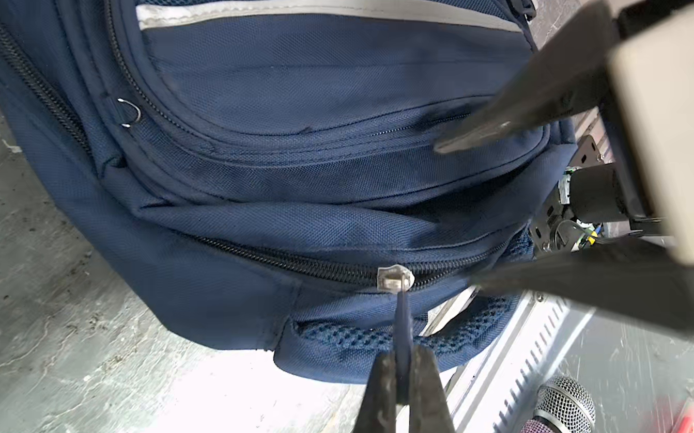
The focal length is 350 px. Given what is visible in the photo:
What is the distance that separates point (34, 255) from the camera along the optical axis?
19.4 centimetres

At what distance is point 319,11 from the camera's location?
0.151 m

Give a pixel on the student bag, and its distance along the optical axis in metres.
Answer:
(311, 59), 0.146 metres

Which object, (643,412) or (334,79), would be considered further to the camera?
(643,412)

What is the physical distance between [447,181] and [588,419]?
288 mm

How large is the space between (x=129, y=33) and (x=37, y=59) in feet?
0.154

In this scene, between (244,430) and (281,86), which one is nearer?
(281,86)

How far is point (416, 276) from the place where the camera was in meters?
0.135

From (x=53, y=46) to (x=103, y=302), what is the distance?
4.61 inches

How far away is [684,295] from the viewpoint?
8.3 centimetres

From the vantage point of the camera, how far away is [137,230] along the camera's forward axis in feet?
0.460

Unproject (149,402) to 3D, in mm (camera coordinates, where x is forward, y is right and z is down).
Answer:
(210, -99, 88)

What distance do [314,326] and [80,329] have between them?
0.133 meters

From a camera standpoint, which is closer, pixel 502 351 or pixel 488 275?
pixel 488 275

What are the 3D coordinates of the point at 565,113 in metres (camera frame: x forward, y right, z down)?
(0.129, 0.091, -0.040)

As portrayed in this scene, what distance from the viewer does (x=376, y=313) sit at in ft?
0.446

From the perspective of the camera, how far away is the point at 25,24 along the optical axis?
5.83 inches

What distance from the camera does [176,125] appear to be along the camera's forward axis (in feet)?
0.430
